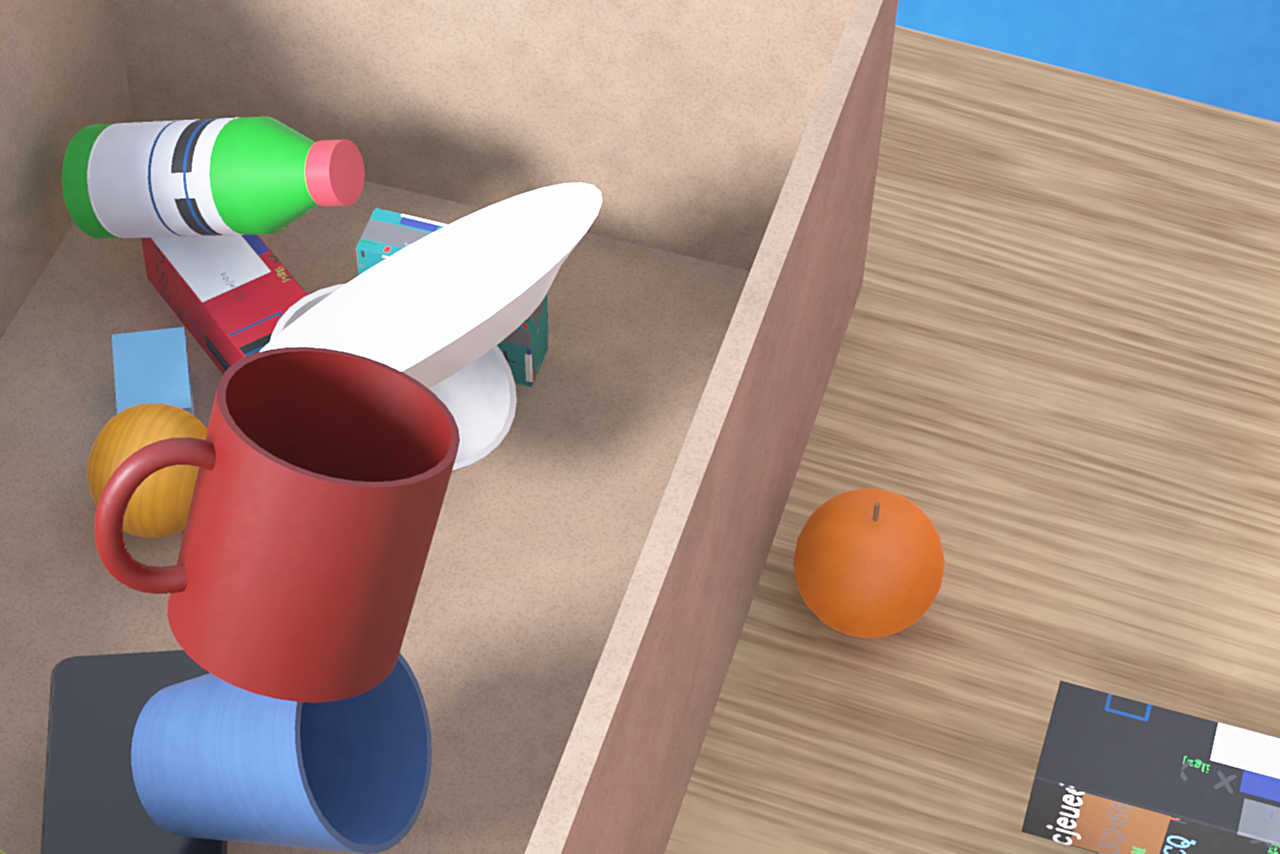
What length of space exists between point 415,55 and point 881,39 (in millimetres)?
249

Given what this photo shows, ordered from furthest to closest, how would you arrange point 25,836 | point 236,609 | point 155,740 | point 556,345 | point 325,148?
point 556,345 → point 325,148 → point 25,836 → point 155,740 → point 236,609

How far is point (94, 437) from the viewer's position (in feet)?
4.233

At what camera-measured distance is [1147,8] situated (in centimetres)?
272.1

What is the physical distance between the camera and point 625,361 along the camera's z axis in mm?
1331

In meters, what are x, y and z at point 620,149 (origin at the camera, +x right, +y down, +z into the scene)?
(-0.010, -0.135, 1.339)

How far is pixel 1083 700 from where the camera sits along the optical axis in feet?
3.552

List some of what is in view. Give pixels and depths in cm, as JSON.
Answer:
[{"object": "cup", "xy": [256, 775], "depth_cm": 101.4}, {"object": "bottle", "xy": [203, 177], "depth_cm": 125.8}]

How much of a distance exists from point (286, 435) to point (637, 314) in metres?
0.356

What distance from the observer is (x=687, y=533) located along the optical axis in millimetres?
997

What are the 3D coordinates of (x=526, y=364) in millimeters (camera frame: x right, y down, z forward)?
(-54, -30, 1305)

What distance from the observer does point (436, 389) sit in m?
1.264

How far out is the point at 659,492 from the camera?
1.278 metres

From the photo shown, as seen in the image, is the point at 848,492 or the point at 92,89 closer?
the point at 848,492

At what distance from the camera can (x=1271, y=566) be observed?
4.142ft

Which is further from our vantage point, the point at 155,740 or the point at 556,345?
the point at 556,345

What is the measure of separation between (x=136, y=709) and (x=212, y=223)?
251 mm

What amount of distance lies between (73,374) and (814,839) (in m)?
0.429
